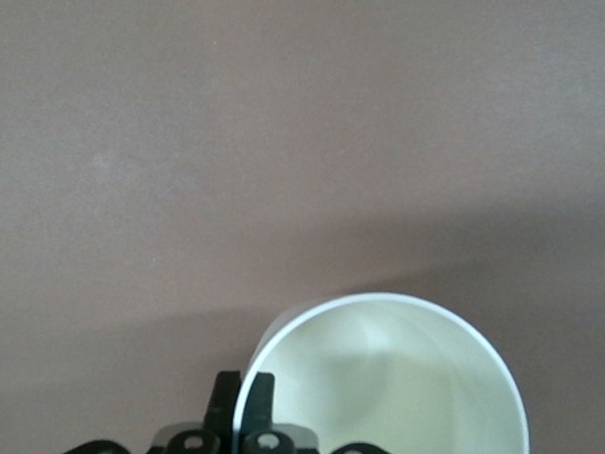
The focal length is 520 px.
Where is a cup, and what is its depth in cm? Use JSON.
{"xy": [386, 370], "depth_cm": 20.4}
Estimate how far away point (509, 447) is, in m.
0.15
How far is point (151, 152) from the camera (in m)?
0.26
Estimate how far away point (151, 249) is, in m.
0.26
